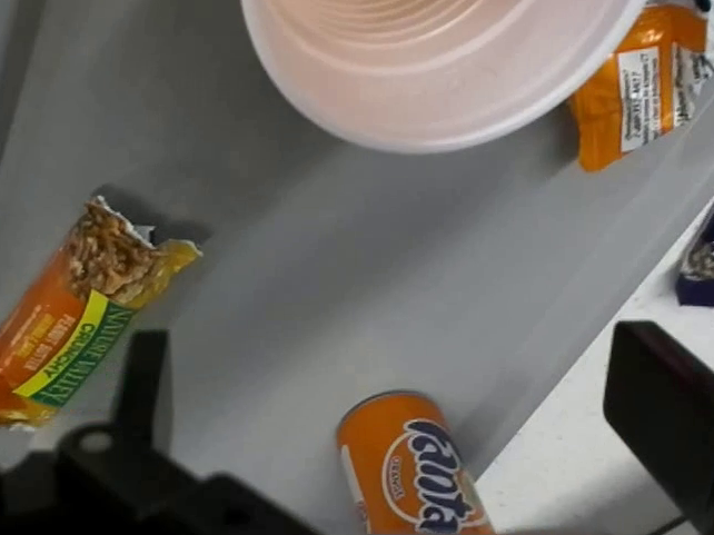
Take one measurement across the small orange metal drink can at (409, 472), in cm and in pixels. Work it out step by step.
Physical size ≈ 5.3 cm
Edge pixels: (352, 496), (457, 454)
Size in pixels = √((457 − 352)² + (496 − 454)²) = 113 px
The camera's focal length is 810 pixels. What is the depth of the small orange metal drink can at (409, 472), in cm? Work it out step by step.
Depth = focal length × physical size ÷ size in pixels = 810 × 5.3 ÷ 113 = 38.0 cm
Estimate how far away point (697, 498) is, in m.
0.130
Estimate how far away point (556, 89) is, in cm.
19.6
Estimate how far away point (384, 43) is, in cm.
23.1
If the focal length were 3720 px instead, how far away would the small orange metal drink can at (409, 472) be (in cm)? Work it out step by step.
Depth = focal length × physical size ÷ size in pixels = 3720 × 5.3 ÷ 113 = 174.5 cm
